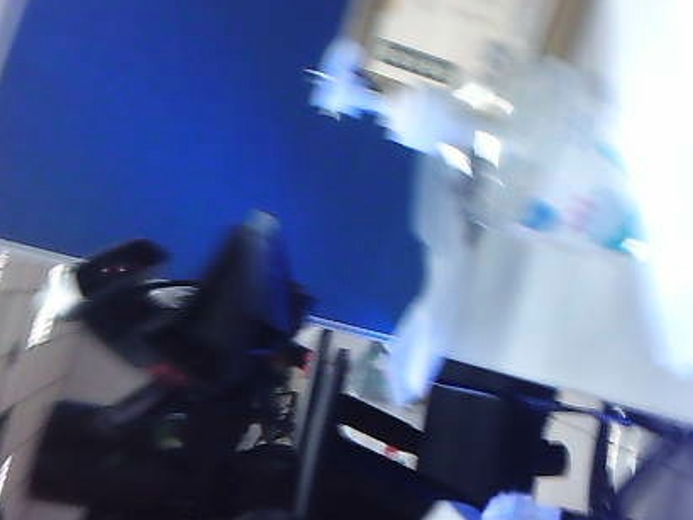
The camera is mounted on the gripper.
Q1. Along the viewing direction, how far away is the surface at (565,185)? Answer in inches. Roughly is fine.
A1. ~13 in.

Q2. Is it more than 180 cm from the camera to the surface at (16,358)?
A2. Yes.

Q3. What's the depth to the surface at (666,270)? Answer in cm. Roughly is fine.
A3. ~18 cm.

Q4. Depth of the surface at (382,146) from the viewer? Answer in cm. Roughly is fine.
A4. ~75 cm.

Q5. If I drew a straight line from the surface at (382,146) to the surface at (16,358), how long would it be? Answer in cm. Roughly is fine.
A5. ~388 cm.

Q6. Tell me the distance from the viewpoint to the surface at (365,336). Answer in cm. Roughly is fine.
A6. ~75 cm.

